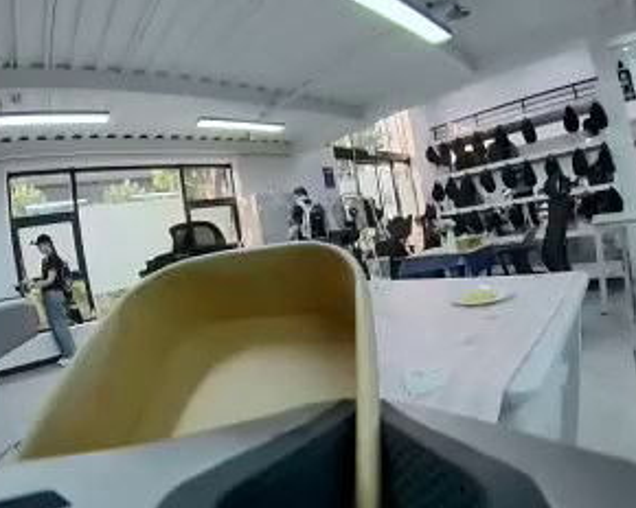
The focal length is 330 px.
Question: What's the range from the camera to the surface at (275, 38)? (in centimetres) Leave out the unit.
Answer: 281

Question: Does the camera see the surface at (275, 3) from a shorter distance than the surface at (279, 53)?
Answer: yes

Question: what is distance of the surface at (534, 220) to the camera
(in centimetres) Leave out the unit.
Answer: 303

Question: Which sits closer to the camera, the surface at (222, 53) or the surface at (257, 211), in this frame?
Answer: surface at (222, 53)

